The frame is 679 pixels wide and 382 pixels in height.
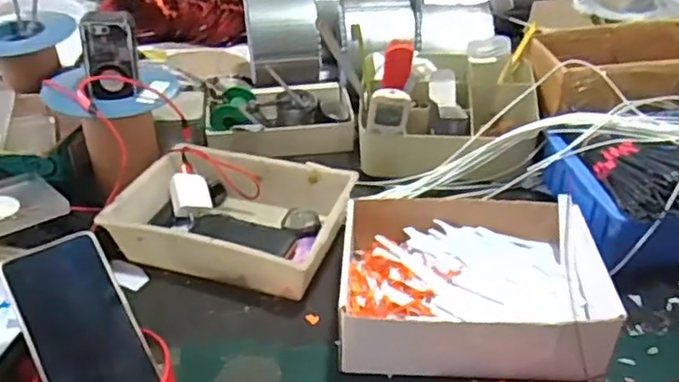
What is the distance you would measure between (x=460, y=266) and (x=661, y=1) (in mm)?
1026

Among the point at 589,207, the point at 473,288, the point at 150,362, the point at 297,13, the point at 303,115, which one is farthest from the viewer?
the point at 297,13

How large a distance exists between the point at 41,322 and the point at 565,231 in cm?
49.7

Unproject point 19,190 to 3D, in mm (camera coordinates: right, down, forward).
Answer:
(-387, -1, 755)

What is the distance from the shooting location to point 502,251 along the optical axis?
2.087 ft

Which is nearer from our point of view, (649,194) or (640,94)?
(649,194)

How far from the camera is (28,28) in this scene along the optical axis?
2.998ft

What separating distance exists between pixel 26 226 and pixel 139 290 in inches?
6.24

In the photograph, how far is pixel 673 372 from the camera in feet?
1.840

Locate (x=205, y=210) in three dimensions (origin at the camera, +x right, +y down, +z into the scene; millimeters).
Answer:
(-162, 24, 748)

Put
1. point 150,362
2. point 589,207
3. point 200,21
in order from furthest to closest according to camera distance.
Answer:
point 200,21
point 589,207
point 150,362

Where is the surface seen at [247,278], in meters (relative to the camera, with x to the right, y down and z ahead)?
(-0.096, 0.092, 0.650)

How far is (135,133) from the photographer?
0.781m

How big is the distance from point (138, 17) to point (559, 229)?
3.052 feet

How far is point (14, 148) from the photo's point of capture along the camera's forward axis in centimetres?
78.0

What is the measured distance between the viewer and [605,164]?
687 mm

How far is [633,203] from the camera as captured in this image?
2.037 ft

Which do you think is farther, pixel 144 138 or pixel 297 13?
pixel 297 13

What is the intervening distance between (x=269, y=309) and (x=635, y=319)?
37.1 cm

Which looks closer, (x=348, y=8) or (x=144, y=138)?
(x=144, y=138)

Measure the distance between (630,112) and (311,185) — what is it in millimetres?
398

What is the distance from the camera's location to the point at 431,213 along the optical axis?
675 mm

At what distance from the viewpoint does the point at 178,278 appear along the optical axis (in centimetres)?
68.1
